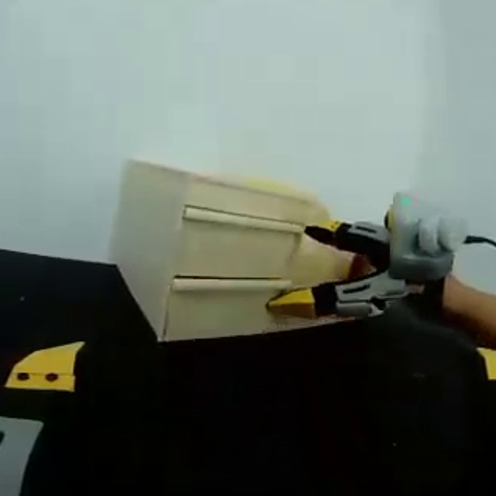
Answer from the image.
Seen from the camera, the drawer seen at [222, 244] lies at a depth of 27.9 centimeters.
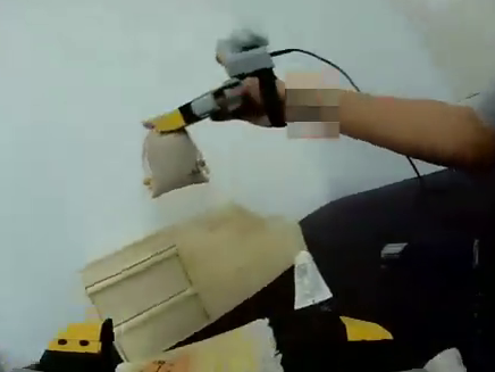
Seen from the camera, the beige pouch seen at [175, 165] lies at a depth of 34.2 centimeters.
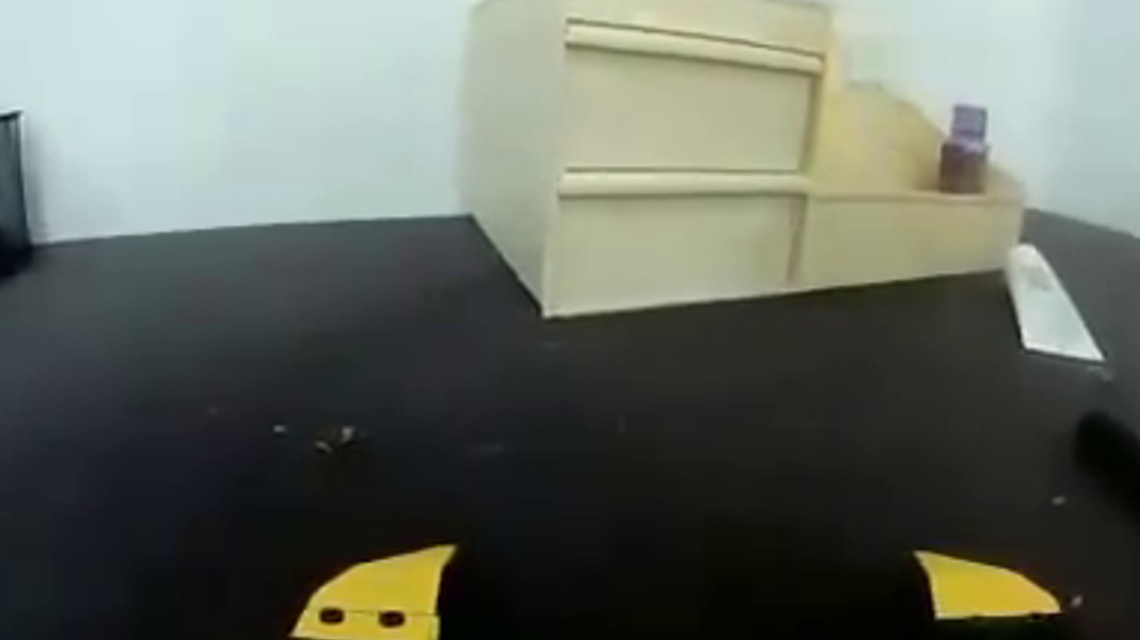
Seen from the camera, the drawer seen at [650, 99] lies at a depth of 25.5 centimeters.
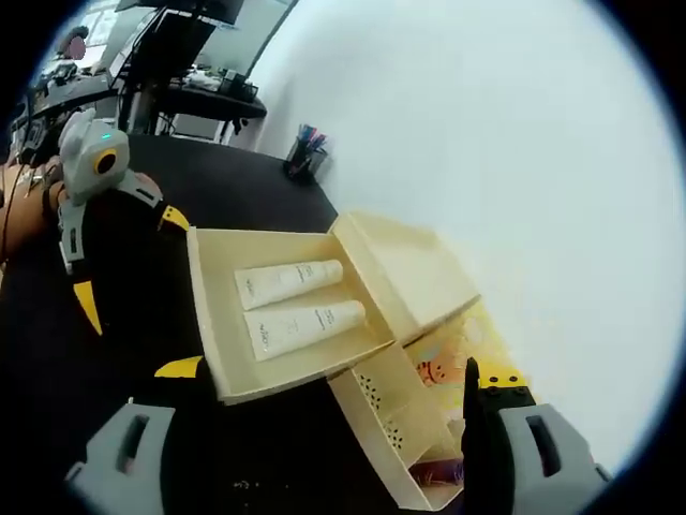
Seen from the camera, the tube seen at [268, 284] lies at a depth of 18.7 centimeters.
